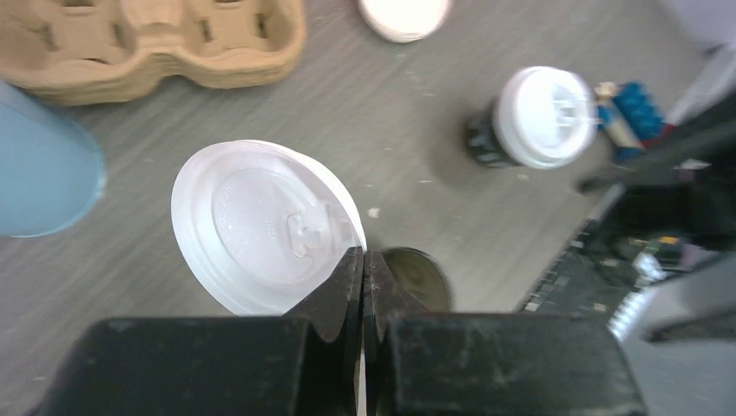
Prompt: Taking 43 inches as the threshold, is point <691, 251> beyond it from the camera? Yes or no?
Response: No

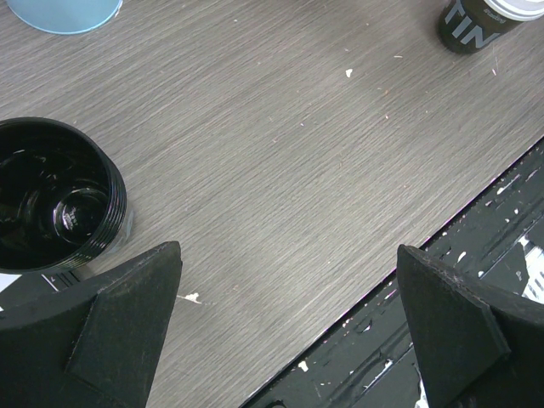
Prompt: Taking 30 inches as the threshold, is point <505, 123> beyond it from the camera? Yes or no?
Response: No

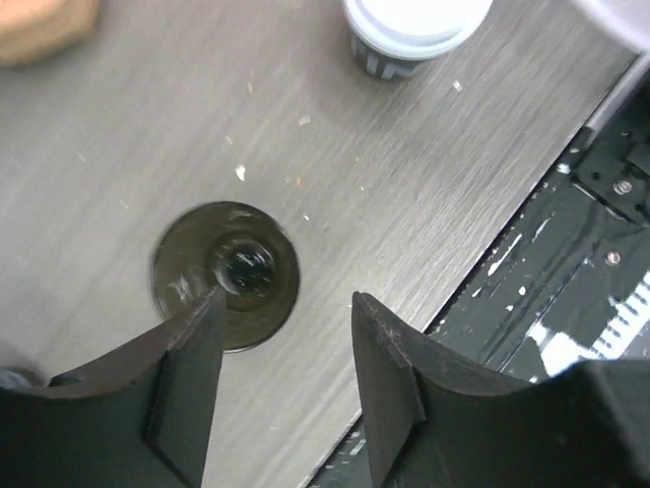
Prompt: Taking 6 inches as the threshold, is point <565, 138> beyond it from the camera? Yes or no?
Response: Yes

